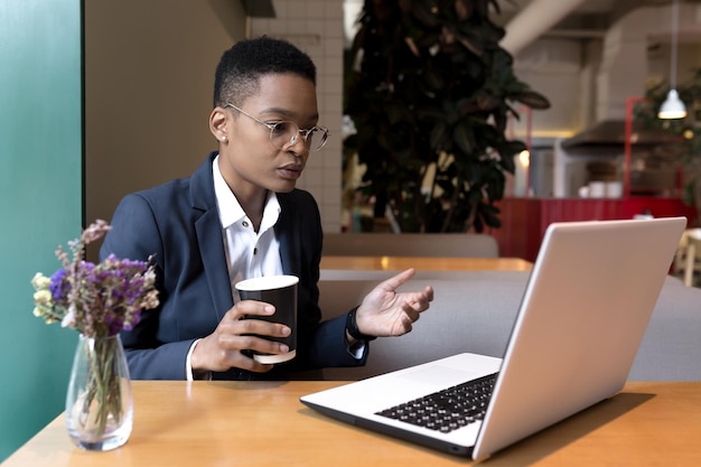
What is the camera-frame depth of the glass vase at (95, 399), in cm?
77.1
